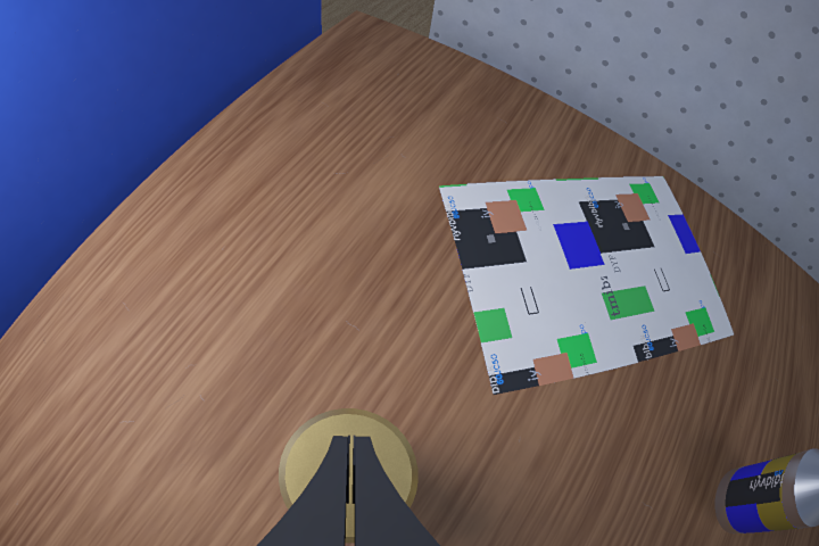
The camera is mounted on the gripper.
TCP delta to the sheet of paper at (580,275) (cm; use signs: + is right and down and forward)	(21.5, -1.2, 28.4)
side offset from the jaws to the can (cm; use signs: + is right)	-1.9
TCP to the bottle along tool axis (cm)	8.2
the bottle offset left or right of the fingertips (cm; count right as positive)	33.4
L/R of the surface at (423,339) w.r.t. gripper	right
